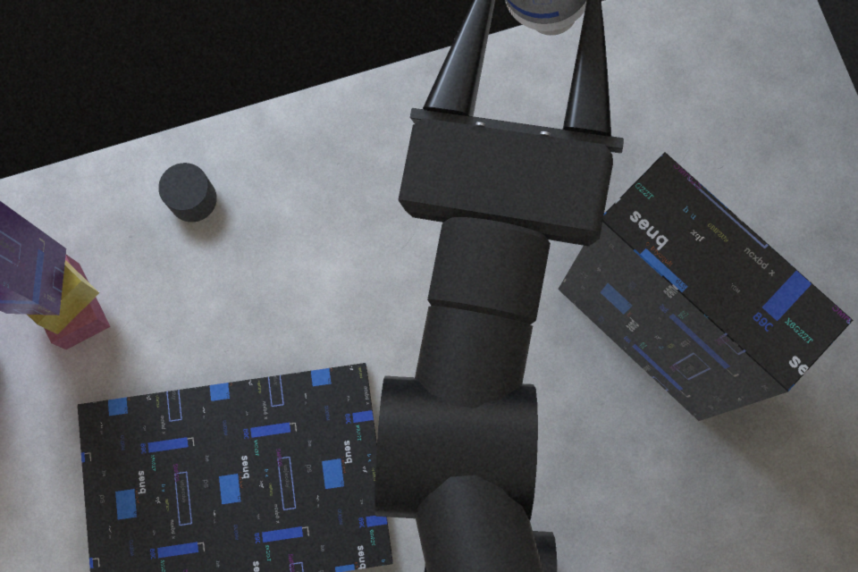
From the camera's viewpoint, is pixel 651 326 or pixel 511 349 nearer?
pixel 511 349

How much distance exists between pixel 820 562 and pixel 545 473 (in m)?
0.218

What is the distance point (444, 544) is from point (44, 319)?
40.1 centimetres

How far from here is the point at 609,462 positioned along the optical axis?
2.688ft

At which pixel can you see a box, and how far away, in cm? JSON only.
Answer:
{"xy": [700, 296], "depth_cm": 63.1}

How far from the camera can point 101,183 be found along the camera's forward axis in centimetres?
86.5

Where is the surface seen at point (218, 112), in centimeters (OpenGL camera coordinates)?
(-29.7, 24.6, -149.9)

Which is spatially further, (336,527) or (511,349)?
(336,527)

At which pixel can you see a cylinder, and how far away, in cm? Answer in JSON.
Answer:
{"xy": [188, 192], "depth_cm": 82.8}

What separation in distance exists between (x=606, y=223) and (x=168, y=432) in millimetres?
381

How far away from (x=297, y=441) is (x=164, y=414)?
10.4cm

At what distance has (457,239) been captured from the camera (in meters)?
0.534

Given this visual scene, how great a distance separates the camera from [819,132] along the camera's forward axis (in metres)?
0.875

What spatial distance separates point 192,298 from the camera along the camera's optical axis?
84.6cm

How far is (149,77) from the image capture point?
52.56 inches

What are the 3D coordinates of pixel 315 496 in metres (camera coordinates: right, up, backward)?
(-0.086, -0.159, -0.800)

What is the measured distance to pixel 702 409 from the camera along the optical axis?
790 millimetres

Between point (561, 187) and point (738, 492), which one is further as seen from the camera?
point (738, 492)

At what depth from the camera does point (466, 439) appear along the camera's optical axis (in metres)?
0.513
